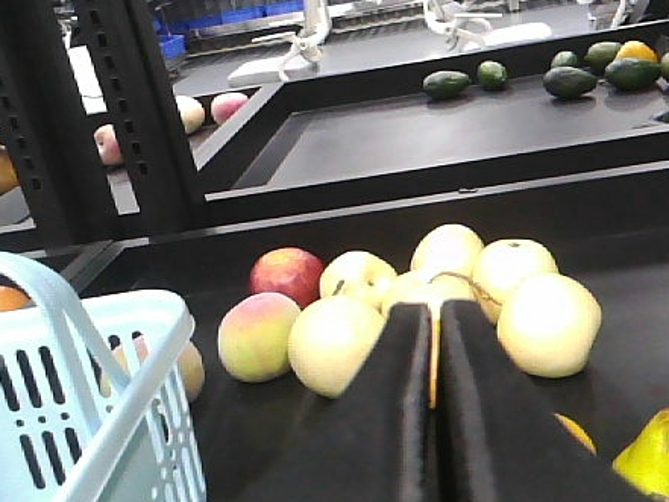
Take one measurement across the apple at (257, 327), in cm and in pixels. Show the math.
Physical span ~ 7.9 cm
Edges: (248, 380), (264, 292)
Span in the image = sqrt((264 - 248)**2 + (380 - 292)**2) = 89 px
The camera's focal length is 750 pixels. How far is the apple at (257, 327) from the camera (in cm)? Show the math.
Depth = focal length * physical span / span in the image = 750 * 7.9 / 89 = 66.6 cm
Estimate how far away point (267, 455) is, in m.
0.577
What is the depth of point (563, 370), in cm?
58.2
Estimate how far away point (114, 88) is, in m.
0.836
